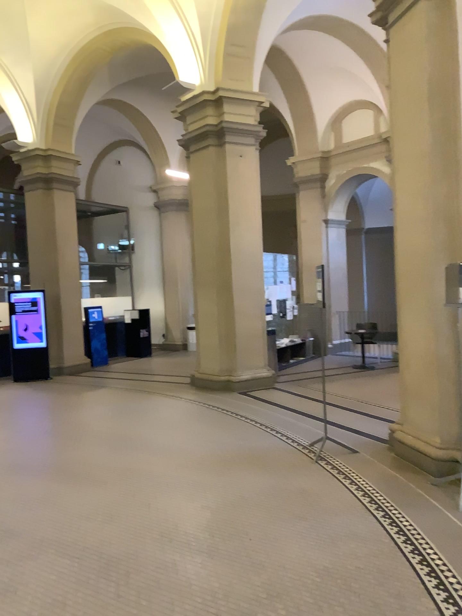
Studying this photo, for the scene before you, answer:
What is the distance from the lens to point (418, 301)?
4422 mm

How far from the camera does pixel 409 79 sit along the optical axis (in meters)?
4.42

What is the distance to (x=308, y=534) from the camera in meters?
3.31

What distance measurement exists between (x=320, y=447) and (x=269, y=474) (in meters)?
0.79

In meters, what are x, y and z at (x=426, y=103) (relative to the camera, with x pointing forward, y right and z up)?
(4.22, 1.62, 1.63)

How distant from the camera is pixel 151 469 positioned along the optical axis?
458cm

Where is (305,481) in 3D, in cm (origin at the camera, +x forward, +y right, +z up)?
(417, 62, -147)

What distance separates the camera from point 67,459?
16.1 ft

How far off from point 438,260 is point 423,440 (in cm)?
155

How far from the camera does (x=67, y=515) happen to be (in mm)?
3730

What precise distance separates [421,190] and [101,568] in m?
3.68

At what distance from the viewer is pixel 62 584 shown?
2857 millimetres

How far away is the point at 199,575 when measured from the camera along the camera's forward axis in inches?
114

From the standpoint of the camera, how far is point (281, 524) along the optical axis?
345 centimetres

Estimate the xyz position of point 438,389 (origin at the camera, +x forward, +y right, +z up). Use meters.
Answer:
(4.26, 1.73, -0.74)

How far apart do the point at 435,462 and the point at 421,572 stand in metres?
1.56
